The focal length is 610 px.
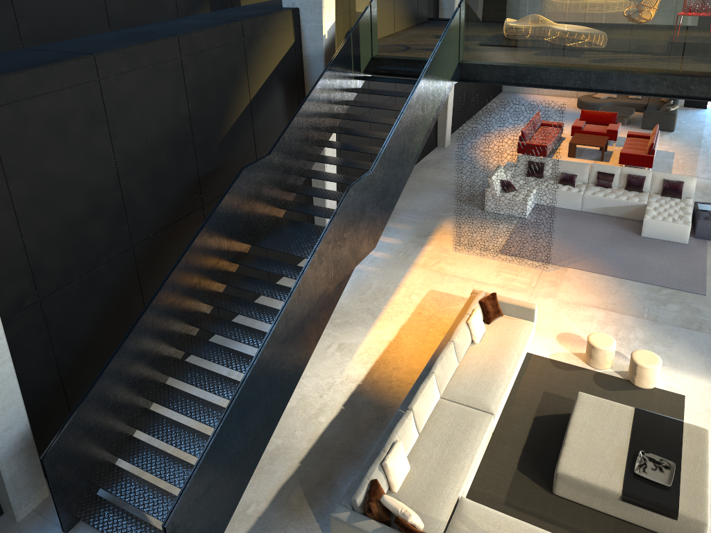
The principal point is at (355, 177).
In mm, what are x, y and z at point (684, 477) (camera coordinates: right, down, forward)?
(3615, 3289, 6685)

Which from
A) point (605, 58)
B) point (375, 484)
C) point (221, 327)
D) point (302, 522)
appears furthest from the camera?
point (605, 58)

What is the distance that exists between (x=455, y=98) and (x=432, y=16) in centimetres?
1298

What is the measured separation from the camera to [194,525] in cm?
596

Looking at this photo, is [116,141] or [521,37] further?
[521,37]

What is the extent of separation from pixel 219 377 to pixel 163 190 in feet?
8.77

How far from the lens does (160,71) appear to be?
8.16m

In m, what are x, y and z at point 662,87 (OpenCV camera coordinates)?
(4.79, -1.41, 9.49)

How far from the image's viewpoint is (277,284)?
8.41 m

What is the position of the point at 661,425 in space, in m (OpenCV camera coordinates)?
(3.70, 2.99, 7.36)

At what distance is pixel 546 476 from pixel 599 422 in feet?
3.06

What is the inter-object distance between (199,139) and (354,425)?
181 inches

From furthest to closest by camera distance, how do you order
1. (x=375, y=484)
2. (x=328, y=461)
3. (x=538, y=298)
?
1. (x=538, y=298)
2. (x=328, y=461)
3. (x=375, y=484)

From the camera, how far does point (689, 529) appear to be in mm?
6279

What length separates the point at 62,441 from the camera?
6552 millimetres

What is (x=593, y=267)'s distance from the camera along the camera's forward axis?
11514mm

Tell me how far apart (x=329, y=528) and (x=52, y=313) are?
13.3ft

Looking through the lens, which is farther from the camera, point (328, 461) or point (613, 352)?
point (613, 352)

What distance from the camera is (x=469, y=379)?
8.27 metres

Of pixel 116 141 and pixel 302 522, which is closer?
pixel 302 522

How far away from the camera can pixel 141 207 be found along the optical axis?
27.0ft

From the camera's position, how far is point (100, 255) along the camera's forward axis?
7729 millimetres

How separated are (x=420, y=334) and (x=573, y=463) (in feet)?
11.0
